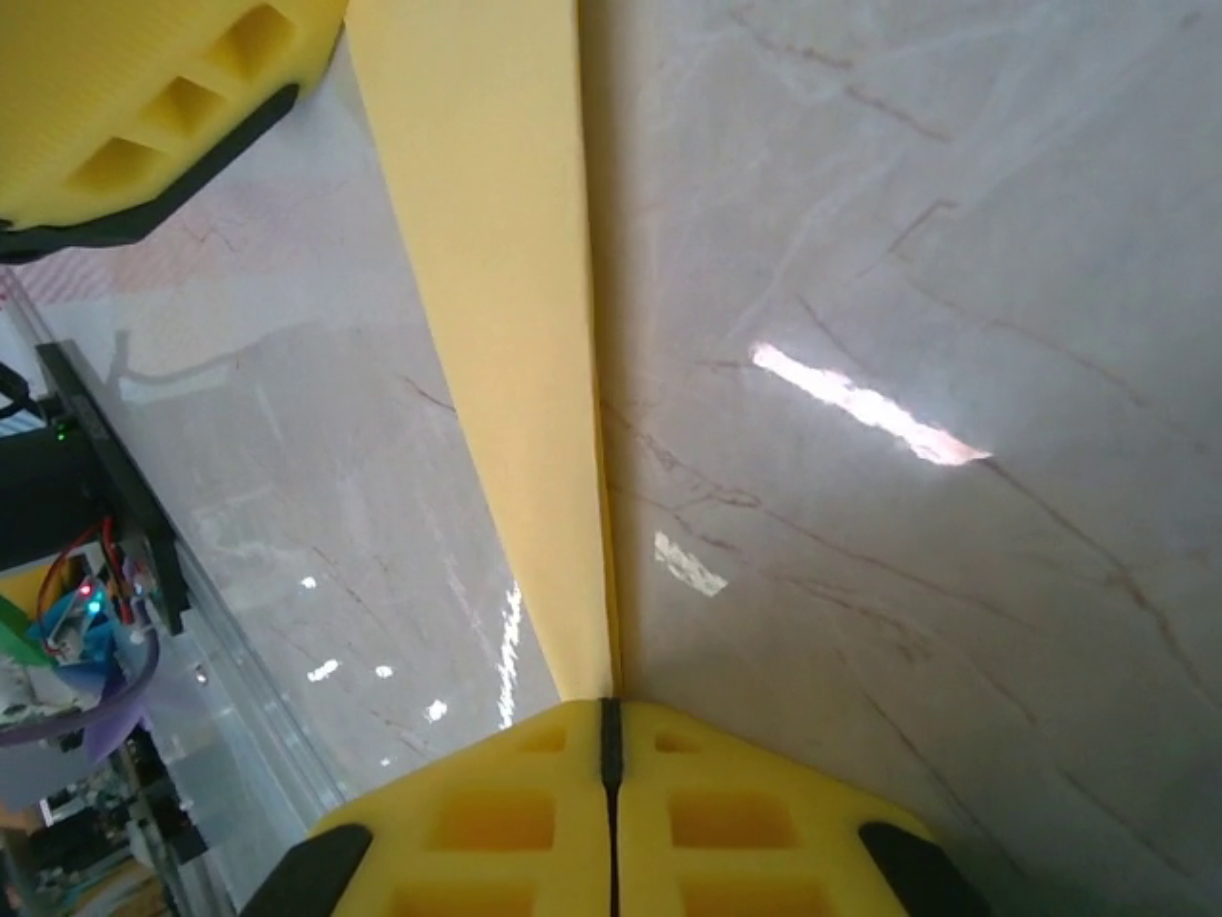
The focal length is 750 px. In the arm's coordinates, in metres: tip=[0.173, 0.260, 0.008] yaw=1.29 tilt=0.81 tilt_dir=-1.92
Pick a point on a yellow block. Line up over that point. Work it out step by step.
Yellow block: pixel (468, 81)
Where the gripper would land: (628, 733)
Error right in the picture: about -0.018 m
Error up in the picture: about 0.075 m
Picture right, in the arm's axes = (cos(yaw), sin(yaw)) = (cos(1.29), sin(1.29)) = (0.277, 0.961)
Picture up, in the arm's axes = (-sin(yaw), cos(yaw)) = (-0.961, 0.277)
Move = error right * picture right + error up * picture up = -0.018 * (0.277, 0.961) + 0.075 * (-0.961, 0.277) = (-0.077, 0.003) m
Goal = tip + move = (0.173, 0.260) + (-0.077, 0.003) = (0.096, 0.263) m
Distance to move = sqrt((-0.077)^2 + 0.003^2) = 0.077 m
Lined up before the move (within 0.02 m)? 0.077 >= 0.02, so no
